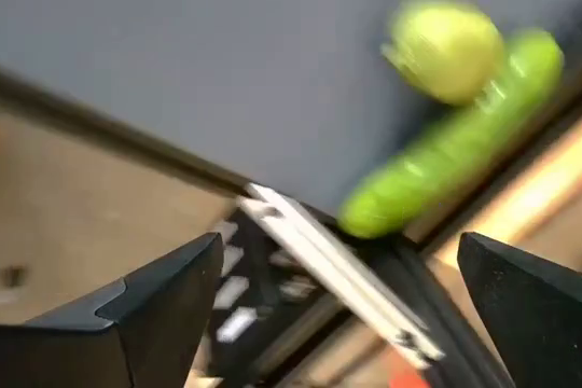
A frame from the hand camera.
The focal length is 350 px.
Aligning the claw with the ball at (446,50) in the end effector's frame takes 5.4 cm to the right and 6.2 cm up.
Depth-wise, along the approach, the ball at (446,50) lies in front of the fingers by 9.2 cm.
